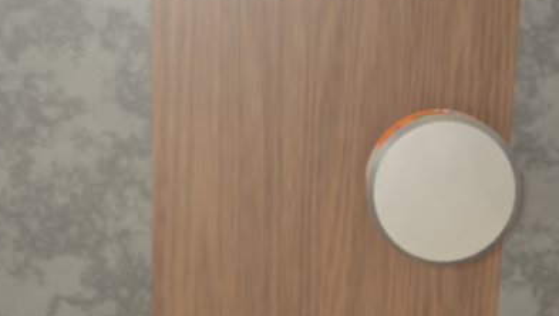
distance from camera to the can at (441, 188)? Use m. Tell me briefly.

Maybe 0.426 m.

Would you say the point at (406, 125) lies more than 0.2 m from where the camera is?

yes

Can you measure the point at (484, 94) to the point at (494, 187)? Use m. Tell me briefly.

Approximately 0.059 m.

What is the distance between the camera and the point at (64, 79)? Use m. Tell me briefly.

It's roughly 0.471 m from the lens.

